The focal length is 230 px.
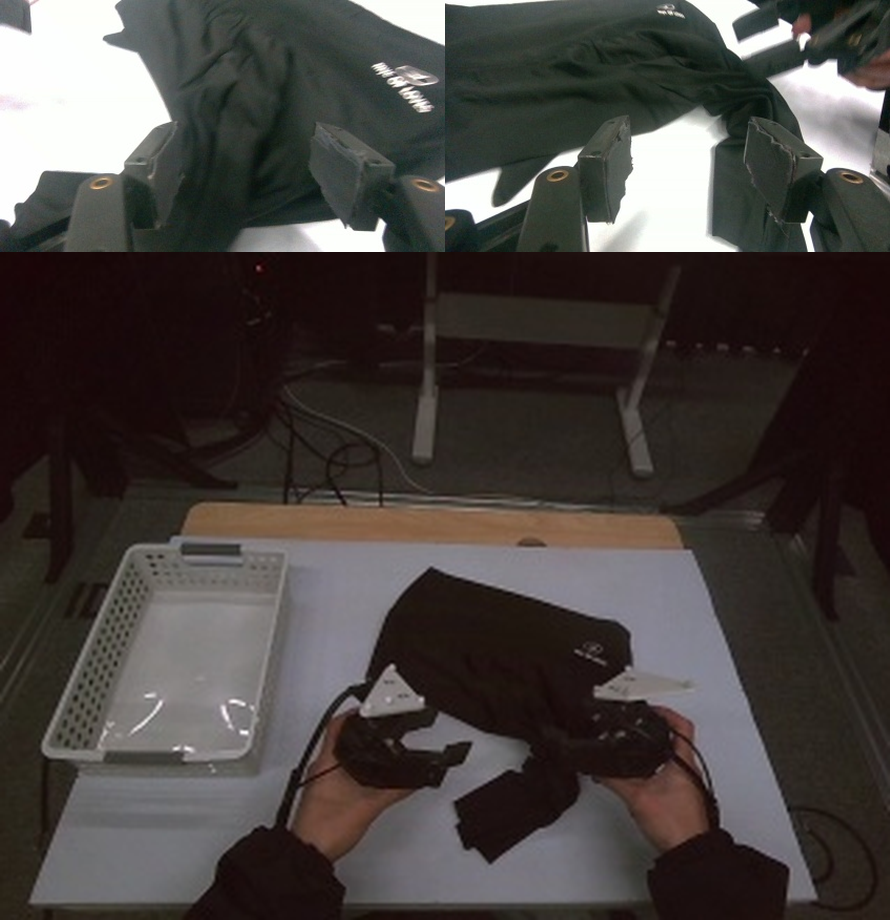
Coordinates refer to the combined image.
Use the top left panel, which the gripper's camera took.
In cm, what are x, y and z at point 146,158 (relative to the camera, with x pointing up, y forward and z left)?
(-1.0, 6.9, 2.3)

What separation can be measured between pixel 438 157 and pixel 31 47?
0.37 m

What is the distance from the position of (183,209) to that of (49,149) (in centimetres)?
12.3

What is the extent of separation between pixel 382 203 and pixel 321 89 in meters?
0.13

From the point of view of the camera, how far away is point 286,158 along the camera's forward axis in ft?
0.50

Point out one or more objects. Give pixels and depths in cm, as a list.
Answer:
- garment [262,79]: 18.9 cm

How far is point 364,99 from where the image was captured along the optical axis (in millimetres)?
176

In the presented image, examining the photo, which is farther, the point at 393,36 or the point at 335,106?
the point at 393,36

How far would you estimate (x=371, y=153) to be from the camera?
0.232 ft

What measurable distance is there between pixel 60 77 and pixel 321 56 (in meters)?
0.24

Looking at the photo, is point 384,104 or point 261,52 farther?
point 261,52

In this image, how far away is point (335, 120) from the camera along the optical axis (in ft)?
0.55

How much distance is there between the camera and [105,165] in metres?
0.17

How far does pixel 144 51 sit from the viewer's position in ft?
0.74

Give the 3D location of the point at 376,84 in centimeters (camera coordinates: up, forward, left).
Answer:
(3.3, 18.1, -12.3)

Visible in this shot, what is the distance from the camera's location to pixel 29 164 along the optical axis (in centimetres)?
17.5

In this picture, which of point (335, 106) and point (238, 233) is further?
point (335, 106)

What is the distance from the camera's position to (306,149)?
0.504 feet
